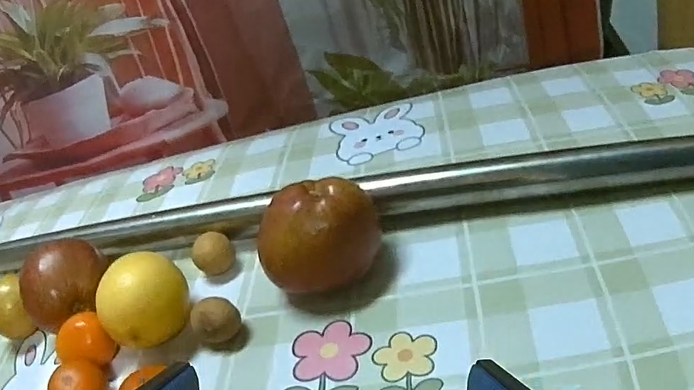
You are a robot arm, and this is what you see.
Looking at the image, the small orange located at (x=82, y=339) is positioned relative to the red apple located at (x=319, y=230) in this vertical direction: down.
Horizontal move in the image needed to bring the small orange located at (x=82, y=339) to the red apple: right.
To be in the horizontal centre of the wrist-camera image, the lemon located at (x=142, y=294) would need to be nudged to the right.
